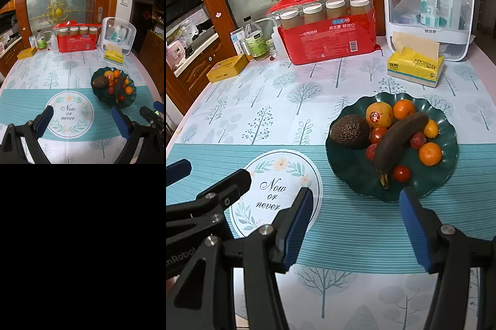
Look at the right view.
width of the avocado at [350, 131] in scene: 2.7 inches.
the plate at [447, 173] range from camera: 11.2 inches.
